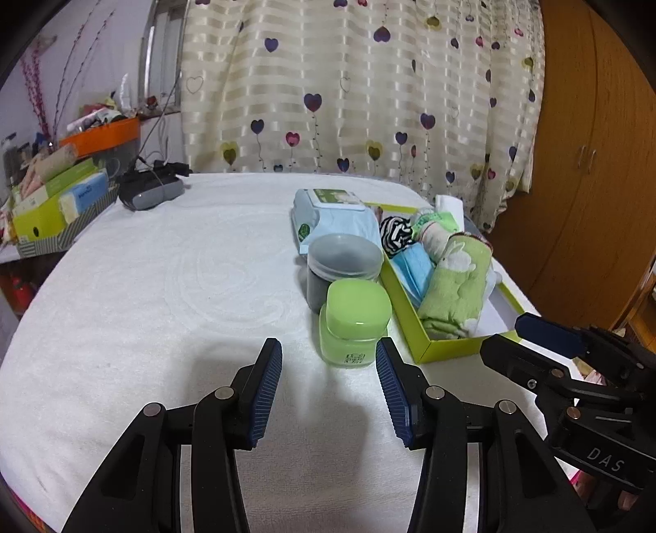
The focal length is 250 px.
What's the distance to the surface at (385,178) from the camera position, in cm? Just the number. 83.5
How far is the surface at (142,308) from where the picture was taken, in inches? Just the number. 8.5
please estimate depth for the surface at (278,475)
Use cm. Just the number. 12.4
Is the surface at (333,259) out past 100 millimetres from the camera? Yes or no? Yes.
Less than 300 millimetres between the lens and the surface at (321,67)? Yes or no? No.
